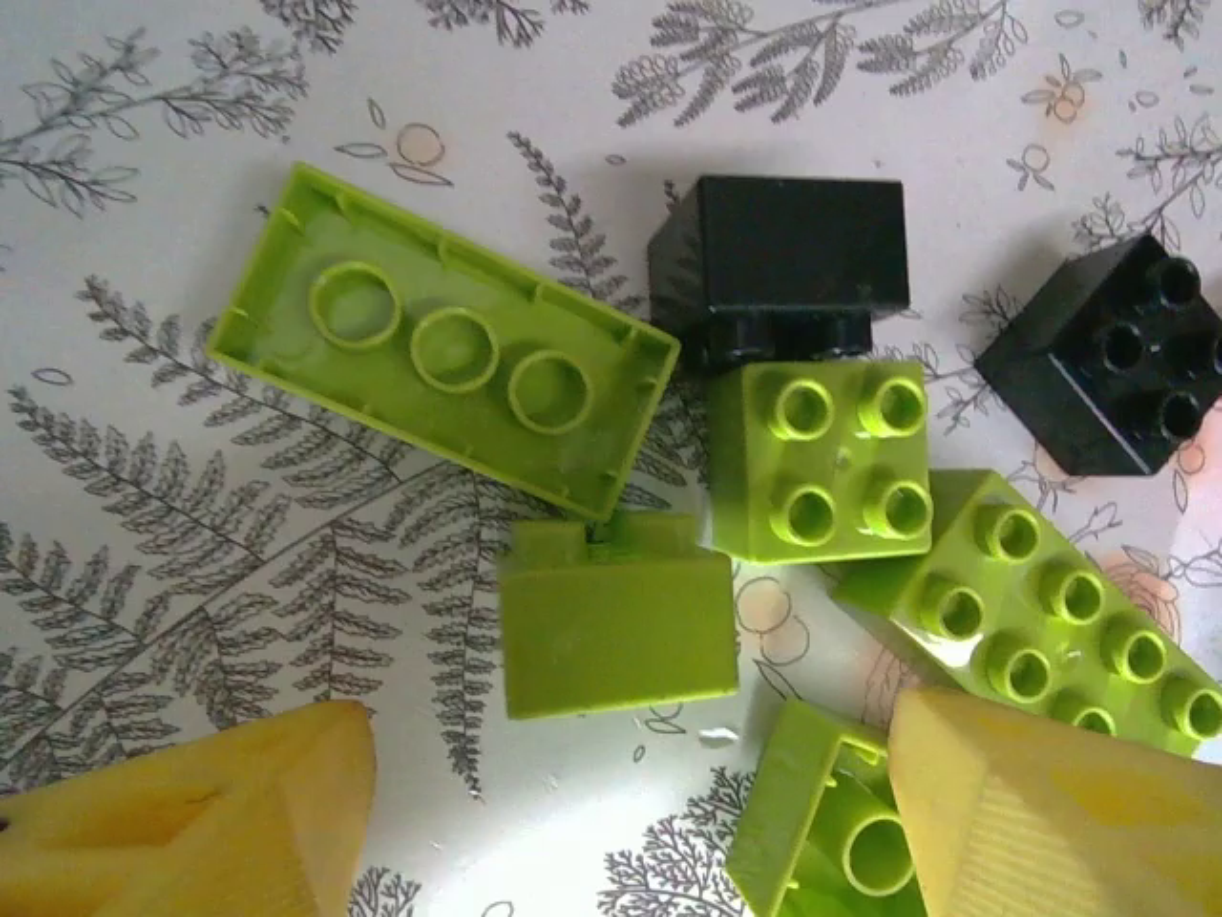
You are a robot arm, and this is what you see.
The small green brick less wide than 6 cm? Yes.
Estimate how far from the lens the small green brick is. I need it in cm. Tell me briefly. About 9.8 cm from the camera.
